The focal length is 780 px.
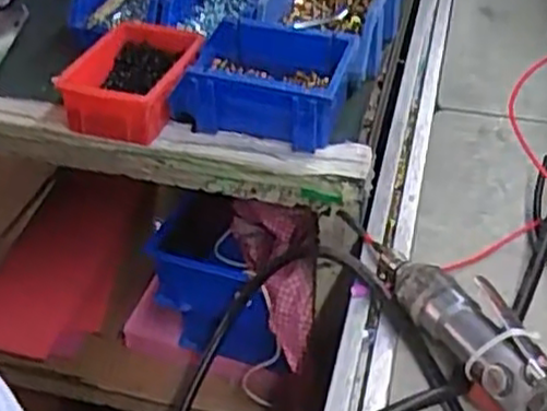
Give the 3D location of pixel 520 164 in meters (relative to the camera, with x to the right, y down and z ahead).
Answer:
(0.231, -0.039, 0.732)

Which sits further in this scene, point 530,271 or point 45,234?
point 45,234

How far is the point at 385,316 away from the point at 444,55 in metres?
0.457

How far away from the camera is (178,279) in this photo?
2.880 ft

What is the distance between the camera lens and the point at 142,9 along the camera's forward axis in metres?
0.889

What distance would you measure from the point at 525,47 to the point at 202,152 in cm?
39.7

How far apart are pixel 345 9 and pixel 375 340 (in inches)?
16.33

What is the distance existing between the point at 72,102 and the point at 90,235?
0.522m

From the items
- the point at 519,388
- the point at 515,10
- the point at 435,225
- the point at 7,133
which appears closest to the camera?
the point at 519,388

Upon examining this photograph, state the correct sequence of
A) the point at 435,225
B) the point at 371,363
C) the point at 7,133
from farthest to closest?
the point at 7,133, the point at 435,225, the point at 371,363

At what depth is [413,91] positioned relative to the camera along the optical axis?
2.864 feet

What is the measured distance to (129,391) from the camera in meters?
0.975

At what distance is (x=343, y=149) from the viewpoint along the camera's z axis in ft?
2.337

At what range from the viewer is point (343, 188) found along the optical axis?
2.227 feet

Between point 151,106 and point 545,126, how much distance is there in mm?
398

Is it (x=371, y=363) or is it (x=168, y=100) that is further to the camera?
(x=168, y=100)

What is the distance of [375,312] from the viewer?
61.2 cm

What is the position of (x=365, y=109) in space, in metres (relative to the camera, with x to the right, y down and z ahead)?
(0.091, -0.095, 0.772)

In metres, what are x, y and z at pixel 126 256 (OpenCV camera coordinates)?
(-0.226, 0.077, 1.191)

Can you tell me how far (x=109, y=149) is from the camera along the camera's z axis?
720mm

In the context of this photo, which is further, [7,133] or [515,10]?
[515,10]

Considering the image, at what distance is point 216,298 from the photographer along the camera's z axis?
34.20 inches

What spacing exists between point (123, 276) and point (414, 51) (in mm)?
559
